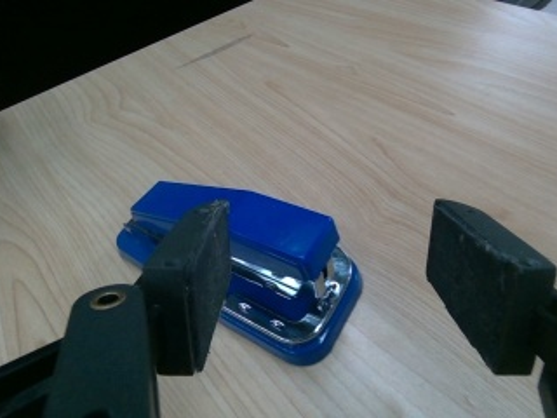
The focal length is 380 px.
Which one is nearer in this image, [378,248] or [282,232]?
[282,232]

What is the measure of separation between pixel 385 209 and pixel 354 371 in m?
0.094

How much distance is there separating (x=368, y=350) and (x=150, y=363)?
13.2 cm

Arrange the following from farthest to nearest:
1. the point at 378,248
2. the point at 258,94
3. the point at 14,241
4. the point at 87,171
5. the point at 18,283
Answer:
the point at 258,94, the point at 87,171, the point at 14,241, the point at 18,283, the point at 378,248

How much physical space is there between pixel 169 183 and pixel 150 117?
5.61 inches

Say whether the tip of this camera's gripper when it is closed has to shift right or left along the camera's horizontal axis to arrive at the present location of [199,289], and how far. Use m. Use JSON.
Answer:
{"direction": "left", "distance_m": 0.030}

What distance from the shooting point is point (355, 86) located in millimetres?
304

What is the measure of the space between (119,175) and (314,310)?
0.180 m

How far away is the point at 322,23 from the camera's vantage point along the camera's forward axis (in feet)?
1.279

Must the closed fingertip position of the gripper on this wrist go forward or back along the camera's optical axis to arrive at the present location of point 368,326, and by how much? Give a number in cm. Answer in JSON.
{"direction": "forward", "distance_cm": 6.1}

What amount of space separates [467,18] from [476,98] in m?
0.137

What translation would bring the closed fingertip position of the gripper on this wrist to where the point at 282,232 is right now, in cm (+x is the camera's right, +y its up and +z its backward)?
(-1.4, -0.2, -3.1)

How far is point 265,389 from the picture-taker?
163mm

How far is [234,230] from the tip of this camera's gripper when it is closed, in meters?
0.050

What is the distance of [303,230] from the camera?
0.465 ft

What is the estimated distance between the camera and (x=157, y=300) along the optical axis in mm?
71

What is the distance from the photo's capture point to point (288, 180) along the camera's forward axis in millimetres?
245

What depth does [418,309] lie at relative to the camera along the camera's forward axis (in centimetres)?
17.4

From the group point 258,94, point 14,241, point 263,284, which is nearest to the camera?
point 263,284

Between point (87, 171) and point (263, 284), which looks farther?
point (87, 171)

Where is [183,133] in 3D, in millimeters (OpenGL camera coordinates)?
(-72, 58, -295)

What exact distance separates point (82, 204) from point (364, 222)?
185 millimetres

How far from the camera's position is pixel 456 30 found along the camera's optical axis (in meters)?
0.343

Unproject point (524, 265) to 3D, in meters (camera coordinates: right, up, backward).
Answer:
(0.044, -0.010, -0.065)

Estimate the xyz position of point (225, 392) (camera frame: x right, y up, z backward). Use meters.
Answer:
(-0.023, -0.079, -0.164)

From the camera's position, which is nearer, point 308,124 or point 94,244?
point 94,244

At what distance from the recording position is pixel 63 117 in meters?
0.337
